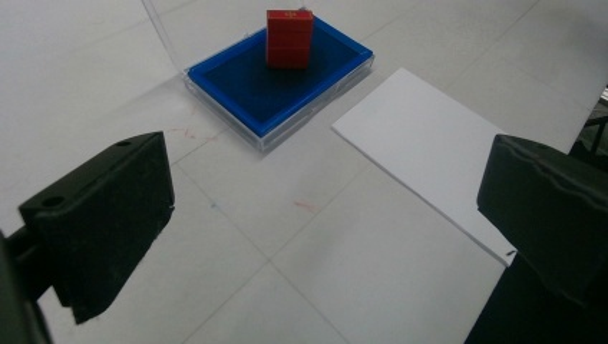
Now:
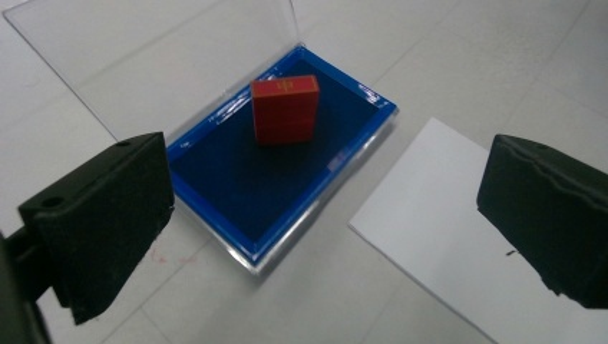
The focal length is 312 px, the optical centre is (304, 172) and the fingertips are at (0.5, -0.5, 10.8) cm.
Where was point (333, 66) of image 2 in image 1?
[327, 24]
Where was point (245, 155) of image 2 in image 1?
[258, 73]
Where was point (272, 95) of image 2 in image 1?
[280, 18]
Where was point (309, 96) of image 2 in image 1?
[306, 24]
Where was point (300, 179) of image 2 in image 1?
[297, 90]
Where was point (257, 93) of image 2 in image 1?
[270, 16]
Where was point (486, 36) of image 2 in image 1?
[451, 19]
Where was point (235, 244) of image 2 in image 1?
[248, 123]
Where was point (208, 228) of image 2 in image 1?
[228, 113]
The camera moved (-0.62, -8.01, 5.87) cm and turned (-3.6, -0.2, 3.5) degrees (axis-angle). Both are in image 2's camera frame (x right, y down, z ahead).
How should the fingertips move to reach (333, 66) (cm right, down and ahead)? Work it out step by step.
In image 1: (327, 24)
Lens distortion: small
Corrected for the turn = (327, 24) rotated by (3.6, 0.2, -3.5) degrees = (319, -2)
Parallax in y = -2 - 66 = -68 px
Pixels from centre = -2 - 172 = -174 px
Depth = (focal length · move down - pixels from centre · move ahead) / parallax = (312 · (-8.01) - (-174) · 5.87) / (-68) = (-2499.12 - (-1021.38)) / (-68) = -1477.74 / (-68) = 21.7 cm
Right of the camera = (x - centre x) · depth / focal length = (333 - 304) · 21.7 / 312 = 2.0 cm
Down from the camera = (y - centre y) · depth / focal length = (66 - 172) · 21.7 / 312 = -7.4 cm
Offset = (right, down, depth) - fingertips = (2.0, -7.4, 21.7) - (0.5, -0.5, 10.8) = (1.5, -6.9, 10.9) cm
Would closing now pinch that exact spot? no
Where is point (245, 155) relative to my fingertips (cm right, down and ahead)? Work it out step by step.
In image 1: (258, 73)
Lens distortion: small
Corrected for the turn = (258, 73) rotated by (3.6, 0.2, -3.5) degrees = (251, 54)
Parallax in y = 54 - 155 = -101 px
Pixels from centre = 54 - 172 = -118 px
Depth = (focal length · move down - pixels from centre · move ahead) / parallax = (312 · (-8.01) - (-118) · 5.87) / (-101) = (-2499.12 - (-692.66)) / (-101) = -1806.46 / (-101) = 17.9 cm
Right of the camera = (x - centre x) · depth / focal length = (245 - 304) · 17.9 / 312 = -3.4 cm
Down from the camera = (y - centre y) · depth / focal length = (155 - 172) · 17.9 / 312 = -1.0 cm
Offset = (right, down, depth) - fingertips = (-3.4, -1.0, 17.9) - (0.5, -0.5, 10.8) = (-3.9, -0.5, 7.1) cm
Would closing now pinch that exact spot? no
